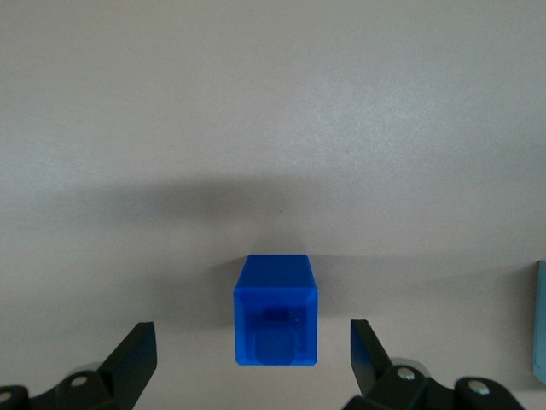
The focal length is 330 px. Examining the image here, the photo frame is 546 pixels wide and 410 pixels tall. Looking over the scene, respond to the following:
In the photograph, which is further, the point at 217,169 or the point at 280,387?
the point at 280,387

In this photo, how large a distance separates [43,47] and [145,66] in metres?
0.072

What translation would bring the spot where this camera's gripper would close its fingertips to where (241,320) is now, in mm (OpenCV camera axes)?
(-9, 9, 23)

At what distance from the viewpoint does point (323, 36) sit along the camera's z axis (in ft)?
0.737

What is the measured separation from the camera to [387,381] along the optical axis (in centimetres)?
9.2

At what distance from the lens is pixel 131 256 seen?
24.7 centimetres

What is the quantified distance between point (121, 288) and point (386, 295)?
7.94 inches

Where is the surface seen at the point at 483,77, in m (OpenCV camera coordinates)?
(0.144, -0.089, 0.226)

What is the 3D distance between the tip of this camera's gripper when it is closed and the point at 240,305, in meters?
0.026

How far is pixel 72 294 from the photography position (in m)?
0.252

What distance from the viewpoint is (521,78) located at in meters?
0.226

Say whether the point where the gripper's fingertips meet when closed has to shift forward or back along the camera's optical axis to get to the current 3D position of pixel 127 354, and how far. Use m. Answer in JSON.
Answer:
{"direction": "back", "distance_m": 0.042}

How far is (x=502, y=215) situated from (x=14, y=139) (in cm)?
36.1

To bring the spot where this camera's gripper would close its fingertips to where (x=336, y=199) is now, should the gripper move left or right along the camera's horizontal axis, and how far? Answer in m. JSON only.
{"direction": "right", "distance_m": 0.053}

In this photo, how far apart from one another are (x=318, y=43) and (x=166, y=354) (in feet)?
0.849

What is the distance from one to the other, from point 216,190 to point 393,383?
17.8 cm

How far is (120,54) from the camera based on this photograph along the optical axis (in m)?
0.228

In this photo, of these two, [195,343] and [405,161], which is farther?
[195,343]

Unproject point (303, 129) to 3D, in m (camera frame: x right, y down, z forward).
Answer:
(0.019, -0.054, 0.233)

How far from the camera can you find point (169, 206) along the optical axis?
242 mm

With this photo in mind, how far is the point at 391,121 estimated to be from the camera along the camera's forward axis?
0.758 ft

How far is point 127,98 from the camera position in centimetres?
23.2

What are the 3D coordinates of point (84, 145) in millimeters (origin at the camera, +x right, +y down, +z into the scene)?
(-139, -44, 237)

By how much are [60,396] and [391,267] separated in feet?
0.697
